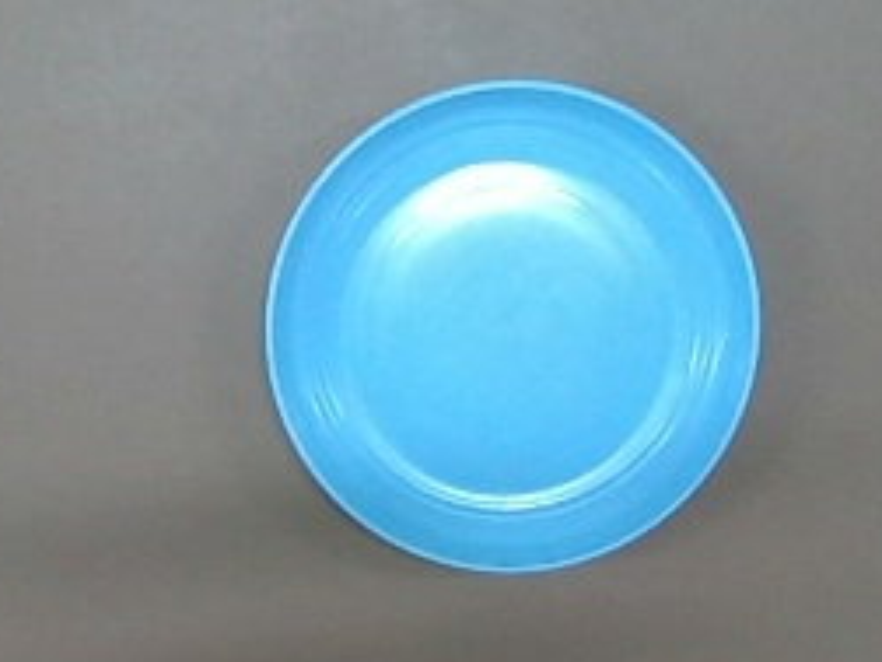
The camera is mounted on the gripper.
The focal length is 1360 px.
Planning a pinch grasp: is the blue plate narrower than the 84 mm finger gap?
No
